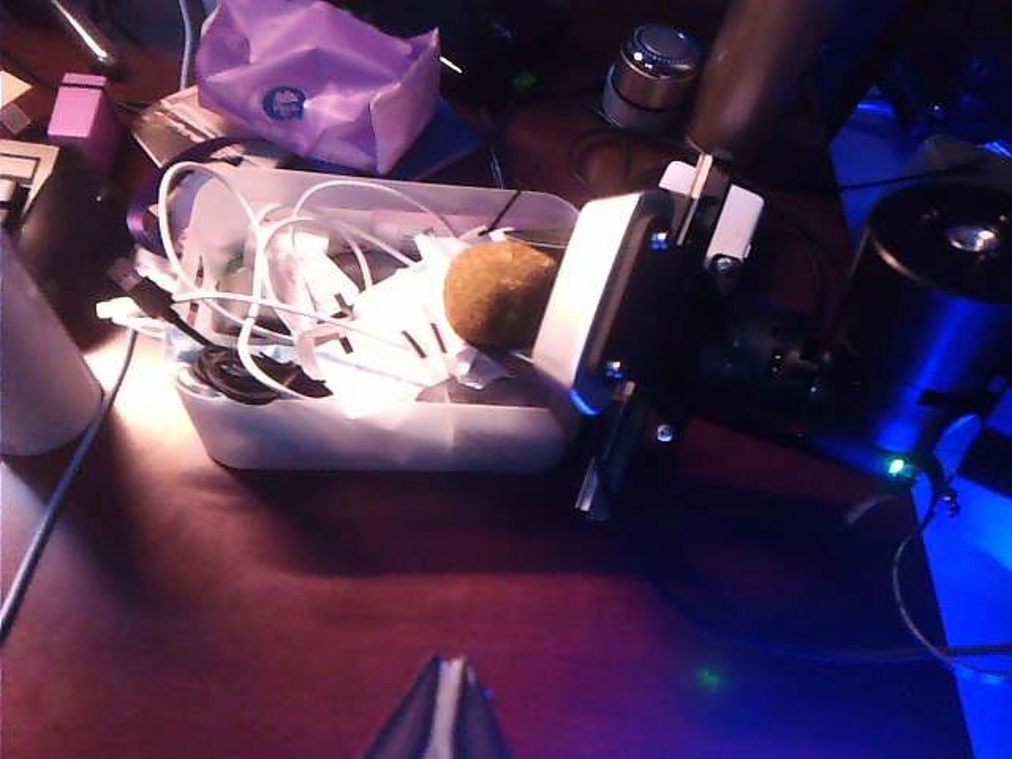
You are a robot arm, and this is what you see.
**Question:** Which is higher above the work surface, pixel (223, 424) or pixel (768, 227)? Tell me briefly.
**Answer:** Pixel (223, 424) is higher.

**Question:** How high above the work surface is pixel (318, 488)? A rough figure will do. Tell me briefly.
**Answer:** It's 0 millimeters up.

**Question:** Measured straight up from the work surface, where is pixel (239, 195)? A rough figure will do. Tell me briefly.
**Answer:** Its height is 77 millimeters.

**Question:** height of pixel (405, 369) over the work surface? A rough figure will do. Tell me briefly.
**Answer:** It's 75 millimeters up.

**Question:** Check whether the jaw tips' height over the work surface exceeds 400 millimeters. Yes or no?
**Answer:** no

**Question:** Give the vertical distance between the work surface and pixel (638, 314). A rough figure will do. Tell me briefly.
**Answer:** Its height is 210 millimeters.

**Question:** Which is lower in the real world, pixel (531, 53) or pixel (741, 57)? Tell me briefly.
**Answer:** Pixel (531, 53) is lower.

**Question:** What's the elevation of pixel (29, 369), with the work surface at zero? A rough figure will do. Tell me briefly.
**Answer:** It's 69 millimeters up.

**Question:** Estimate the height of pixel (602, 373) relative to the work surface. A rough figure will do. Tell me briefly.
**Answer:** It's 201 millimeters up.

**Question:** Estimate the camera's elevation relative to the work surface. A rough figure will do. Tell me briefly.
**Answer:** It's 402 millimeters up.

